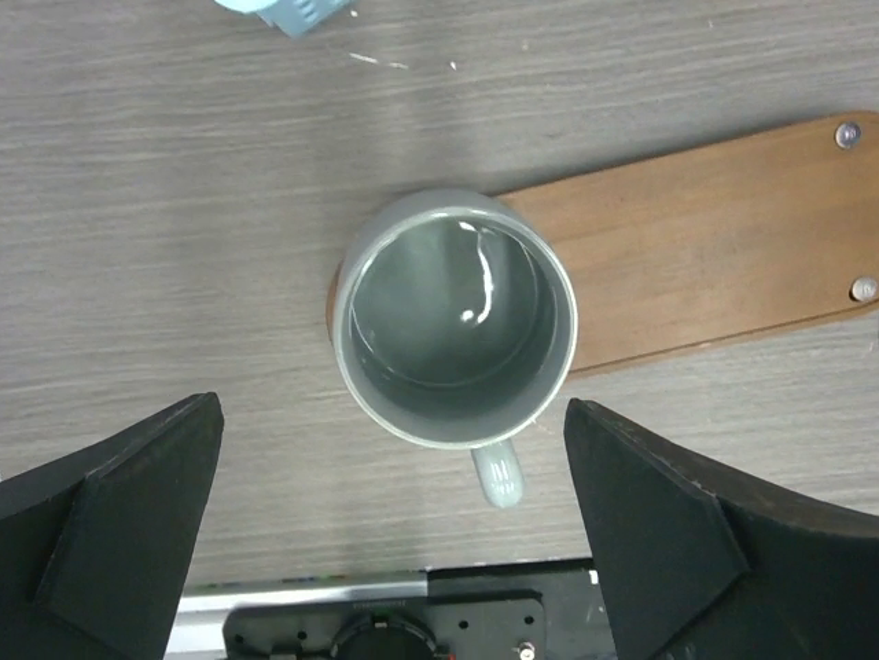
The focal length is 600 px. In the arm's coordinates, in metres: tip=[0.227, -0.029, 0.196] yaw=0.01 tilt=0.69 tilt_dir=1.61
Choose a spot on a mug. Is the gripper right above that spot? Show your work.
Mug: pixel (455, 315)
Going straight down, the gripper lands at: (401, 315)
Error right in the picture ~ 0.027 m
Error up in the picture ~ -0.001 m
Picture right, in the arm's axes = (cos(yaw), sin(yaw)) = (cos(0.01), sin(0.01)) = (1.000, 0.010)
Picture up, in the arm's axes = (-sin(yaw), cos(yaw)) = (-0.010, 1.000)
Move = error right * picture right + error up * picture up = 0.027 * (1.000, 0.010) + (-0.001) * (-0.010, 1.000) = (0.027, -0.001) m
Goal = tip + move = (0.227, -0.029) + (0.027, -0.001) = (0.254, -0.030) m
Distance to move = sqrt(0.027**2 + (-0.001)**2) = 0.027 m
Lined up (within 0.02 m)? 0.027 >= 0.02, so no
